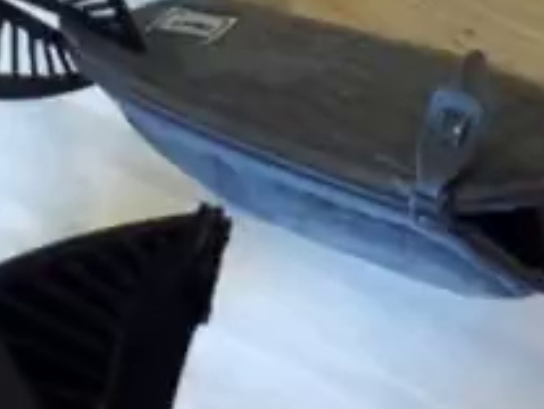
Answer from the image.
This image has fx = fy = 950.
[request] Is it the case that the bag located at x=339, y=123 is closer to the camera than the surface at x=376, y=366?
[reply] yes
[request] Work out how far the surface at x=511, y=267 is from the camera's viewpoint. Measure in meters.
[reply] 0.318 m
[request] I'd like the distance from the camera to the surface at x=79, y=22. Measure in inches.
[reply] 15.3 in
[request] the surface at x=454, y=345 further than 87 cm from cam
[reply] no
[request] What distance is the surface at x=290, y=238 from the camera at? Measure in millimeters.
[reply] 448 mm
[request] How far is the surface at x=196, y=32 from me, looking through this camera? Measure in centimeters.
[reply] 40.6 cm
